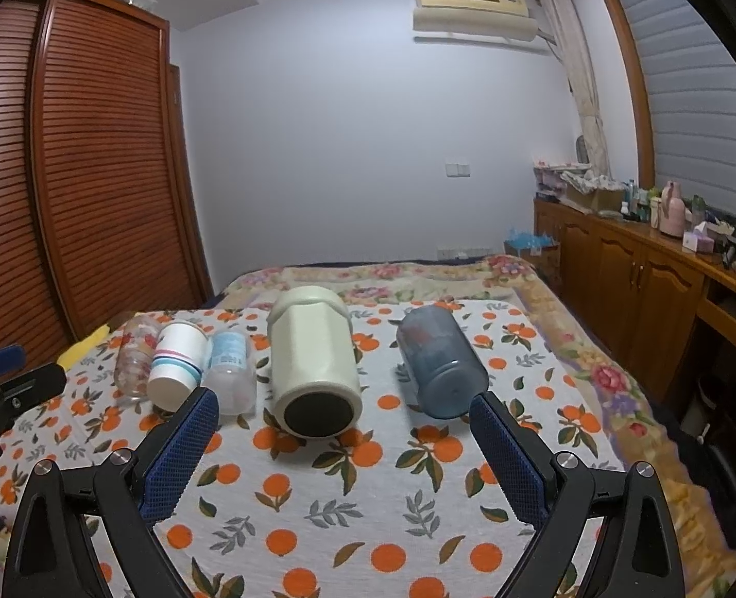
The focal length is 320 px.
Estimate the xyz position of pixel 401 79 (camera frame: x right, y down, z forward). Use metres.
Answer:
(0.261, -1.495, 1.788)

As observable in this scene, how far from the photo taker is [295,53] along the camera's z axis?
1714 mm

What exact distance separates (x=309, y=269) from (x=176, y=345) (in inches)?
49.68

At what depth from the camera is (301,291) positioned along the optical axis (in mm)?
315

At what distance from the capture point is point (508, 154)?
76.77 inches

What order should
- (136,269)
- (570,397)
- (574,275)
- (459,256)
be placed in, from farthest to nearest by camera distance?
1. (459,256)
2. (574,275)
3. (136,269)
4. (570,397)

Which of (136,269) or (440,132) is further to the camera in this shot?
(440,132)

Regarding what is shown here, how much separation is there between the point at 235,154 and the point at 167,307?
57.22 inches

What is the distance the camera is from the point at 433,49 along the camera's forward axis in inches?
65.80

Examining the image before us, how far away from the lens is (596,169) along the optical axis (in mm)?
1540

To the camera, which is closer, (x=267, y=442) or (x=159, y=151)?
(x=267, y=442)

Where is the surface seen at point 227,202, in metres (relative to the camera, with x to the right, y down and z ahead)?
(-1.071, -0.748, 2.194)

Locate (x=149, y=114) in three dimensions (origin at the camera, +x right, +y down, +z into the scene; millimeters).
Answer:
(-886, -774, 913)

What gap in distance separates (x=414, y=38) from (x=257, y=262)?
209.8 centimetres

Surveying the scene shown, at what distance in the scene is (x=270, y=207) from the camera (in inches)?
86.72

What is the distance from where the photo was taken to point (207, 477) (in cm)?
20.4

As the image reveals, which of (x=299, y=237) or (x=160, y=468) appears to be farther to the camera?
(x=299, y=237)

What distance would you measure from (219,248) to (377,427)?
8.117 feet

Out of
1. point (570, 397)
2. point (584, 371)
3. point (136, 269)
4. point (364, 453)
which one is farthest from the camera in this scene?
point (136, 269)

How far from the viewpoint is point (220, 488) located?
0.644 feet

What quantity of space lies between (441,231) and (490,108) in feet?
3.274

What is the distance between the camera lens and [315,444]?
243 mm

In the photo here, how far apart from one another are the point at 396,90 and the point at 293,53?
0.792m
